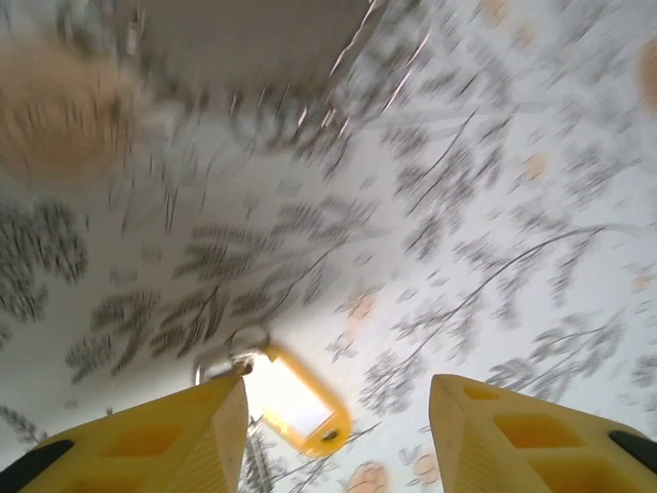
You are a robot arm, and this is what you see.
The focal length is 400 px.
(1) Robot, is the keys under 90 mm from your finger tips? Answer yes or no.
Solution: yes
